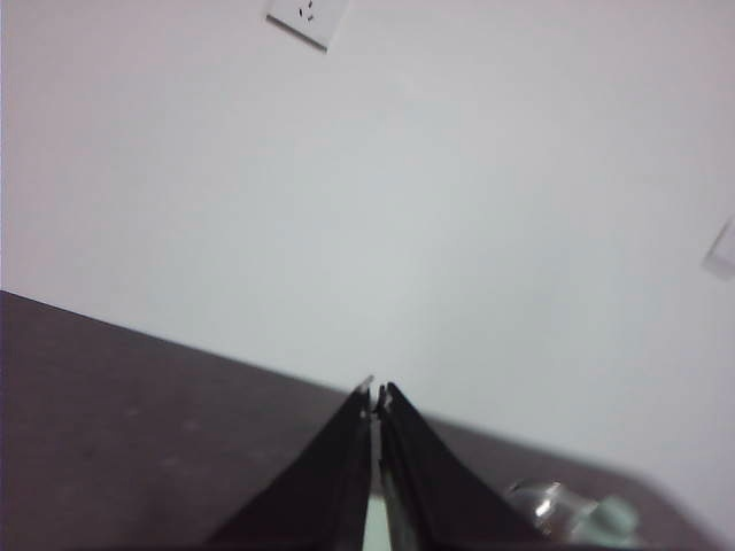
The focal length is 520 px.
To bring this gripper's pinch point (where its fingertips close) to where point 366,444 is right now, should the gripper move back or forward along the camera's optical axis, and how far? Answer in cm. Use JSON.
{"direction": "back", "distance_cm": 1.9}

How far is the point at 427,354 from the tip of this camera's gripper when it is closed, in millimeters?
771

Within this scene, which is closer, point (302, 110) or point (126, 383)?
point (126, 383)

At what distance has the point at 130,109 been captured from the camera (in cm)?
66.1

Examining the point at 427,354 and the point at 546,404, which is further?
the point at 546,404

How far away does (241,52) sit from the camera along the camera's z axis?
2.214 ft

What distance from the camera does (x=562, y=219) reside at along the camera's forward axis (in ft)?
2.84

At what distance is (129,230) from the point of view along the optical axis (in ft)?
2.29

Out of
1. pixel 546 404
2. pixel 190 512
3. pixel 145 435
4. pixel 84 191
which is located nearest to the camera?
pixel 190 512

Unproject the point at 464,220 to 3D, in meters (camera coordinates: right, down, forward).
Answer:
(0.139, -0.087, 0.821)

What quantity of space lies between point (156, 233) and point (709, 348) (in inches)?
40.61

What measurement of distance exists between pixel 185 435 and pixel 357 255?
349 millimetres

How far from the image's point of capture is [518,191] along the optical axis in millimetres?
829

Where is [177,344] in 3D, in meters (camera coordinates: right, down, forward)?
(-0.288, 0.100, 0.760)

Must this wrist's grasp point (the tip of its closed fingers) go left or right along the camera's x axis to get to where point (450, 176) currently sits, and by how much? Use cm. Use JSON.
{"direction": "right", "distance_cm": 11.3}

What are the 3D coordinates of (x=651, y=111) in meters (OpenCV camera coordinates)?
(0.442, -0.264, 0.841)

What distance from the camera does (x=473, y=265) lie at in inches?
33.45

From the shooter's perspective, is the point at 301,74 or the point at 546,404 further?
the point at 546,404

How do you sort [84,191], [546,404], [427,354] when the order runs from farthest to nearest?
[546,404]
[427,354]
[84,191]

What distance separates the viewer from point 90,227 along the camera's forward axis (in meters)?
0.69

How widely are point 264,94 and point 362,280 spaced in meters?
0.30

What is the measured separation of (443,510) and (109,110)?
71.6 centimetres

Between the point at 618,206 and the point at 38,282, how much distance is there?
0.88 meters

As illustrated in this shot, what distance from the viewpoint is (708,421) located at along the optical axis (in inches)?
43.30

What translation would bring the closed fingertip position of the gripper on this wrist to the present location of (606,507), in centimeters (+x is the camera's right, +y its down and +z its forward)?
(18.8, 16.0, 30.6)

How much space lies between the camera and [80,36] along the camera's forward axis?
0.62 m

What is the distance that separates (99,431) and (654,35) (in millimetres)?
920
